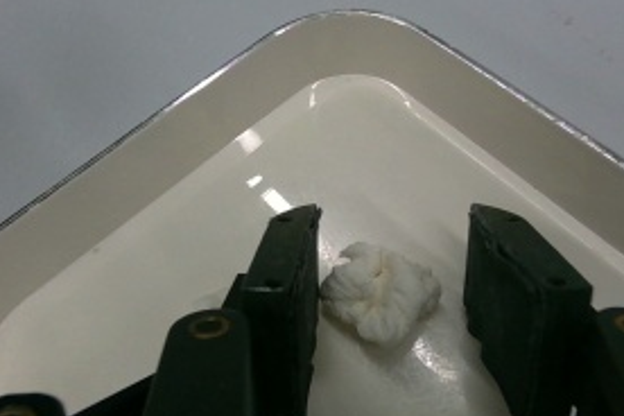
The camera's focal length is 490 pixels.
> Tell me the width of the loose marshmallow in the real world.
17 mm.
